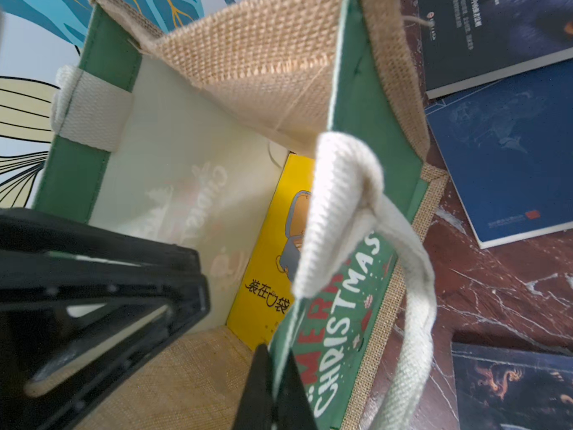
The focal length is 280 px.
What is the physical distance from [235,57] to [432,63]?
244 mm

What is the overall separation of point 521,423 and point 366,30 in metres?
0.265

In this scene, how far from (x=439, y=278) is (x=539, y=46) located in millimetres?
190

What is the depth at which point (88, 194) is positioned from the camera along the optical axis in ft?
0.567

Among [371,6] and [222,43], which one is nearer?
[371,6]

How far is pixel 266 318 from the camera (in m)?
0.312

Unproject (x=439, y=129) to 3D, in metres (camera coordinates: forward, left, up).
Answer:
(0.264, -0.139, 0.074)

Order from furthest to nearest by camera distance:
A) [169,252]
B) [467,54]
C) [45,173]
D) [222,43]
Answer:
[467,54] > [45,173] > [169,252] > [222,43]

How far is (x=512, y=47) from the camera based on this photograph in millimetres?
237

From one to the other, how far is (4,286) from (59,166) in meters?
0.115

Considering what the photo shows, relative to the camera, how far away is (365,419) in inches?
10.61

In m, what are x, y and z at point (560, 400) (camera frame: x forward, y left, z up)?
(0.205, -0.180, -0.113)

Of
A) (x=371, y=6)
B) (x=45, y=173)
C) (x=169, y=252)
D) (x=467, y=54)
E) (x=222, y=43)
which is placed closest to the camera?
(x=371, y=6)

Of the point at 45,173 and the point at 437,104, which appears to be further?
the point at 437,104

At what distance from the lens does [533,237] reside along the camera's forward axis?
23.0cm

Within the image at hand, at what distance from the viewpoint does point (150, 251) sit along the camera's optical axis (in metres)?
0.120

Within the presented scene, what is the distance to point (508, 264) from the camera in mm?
236

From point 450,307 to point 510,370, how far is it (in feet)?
0.166

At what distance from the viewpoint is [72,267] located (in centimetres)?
8.1

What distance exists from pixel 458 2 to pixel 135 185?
0.328 metres

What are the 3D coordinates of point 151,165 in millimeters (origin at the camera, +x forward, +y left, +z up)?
(200, 99, 34)

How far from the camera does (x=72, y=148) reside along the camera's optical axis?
0.519 ft

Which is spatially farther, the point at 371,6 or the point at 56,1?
the point at 56,1
